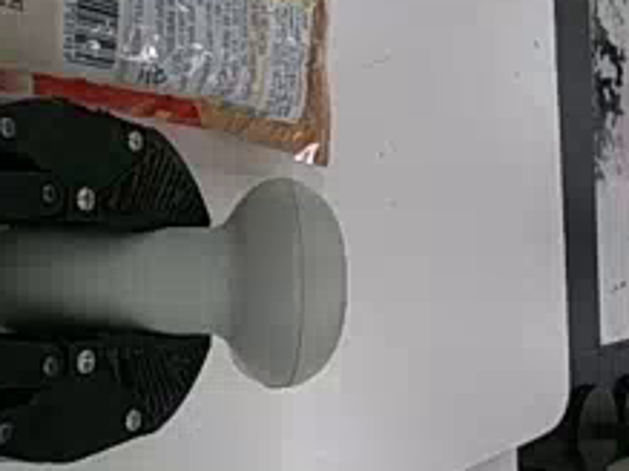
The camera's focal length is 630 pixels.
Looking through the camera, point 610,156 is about 230.1cm away.
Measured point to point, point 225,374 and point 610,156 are 235.4cm apart.
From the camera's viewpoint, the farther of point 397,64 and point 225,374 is point 397,64.
